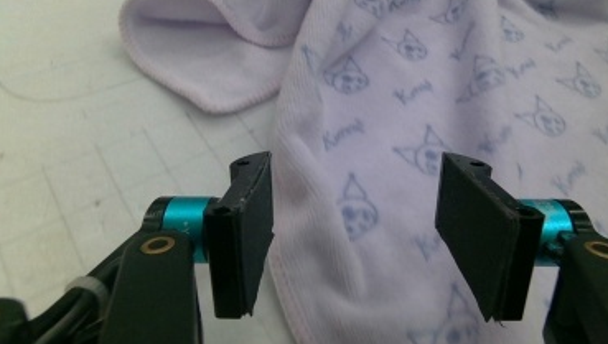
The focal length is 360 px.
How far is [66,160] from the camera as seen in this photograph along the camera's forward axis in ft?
0.486

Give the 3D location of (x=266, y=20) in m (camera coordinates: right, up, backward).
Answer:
(-0.021, 0.085, -0.200)

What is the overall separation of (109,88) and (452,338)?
18.2 centimetres

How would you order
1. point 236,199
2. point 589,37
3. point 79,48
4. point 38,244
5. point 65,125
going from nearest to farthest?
point 236,199 → point 38,244 → point 65,125 → point 79,48 → point 589,37

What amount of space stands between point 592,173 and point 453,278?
0.355 feet

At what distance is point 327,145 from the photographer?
0.167m

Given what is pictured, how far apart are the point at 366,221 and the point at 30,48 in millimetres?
183

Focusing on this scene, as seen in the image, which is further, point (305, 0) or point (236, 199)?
point (305, 0)

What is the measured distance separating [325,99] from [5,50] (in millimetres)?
156

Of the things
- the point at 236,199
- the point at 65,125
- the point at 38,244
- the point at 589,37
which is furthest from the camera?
the point at 589,37

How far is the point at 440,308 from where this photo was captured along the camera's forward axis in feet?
0.434

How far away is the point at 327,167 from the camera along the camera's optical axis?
16.1 centimetres

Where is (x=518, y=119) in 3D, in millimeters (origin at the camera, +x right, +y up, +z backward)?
(121, 30, -195)

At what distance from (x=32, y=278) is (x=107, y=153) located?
53mm

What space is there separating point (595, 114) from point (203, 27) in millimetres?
239

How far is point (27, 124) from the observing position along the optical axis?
156mm

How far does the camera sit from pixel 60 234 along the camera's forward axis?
0.132m

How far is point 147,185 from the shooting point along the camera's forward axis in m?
0.147

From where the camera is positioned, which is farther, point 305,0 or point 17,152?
point 305,0

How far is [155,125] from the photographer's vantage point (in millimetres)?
163

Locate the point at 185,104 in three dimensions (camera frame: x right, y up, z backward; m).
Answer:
(-0.056, 0.032, -0.172)

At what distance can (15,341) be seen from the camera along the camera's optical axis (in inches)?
2.13

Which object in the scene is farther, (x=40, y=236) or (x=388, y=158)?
(x=388, y=158)
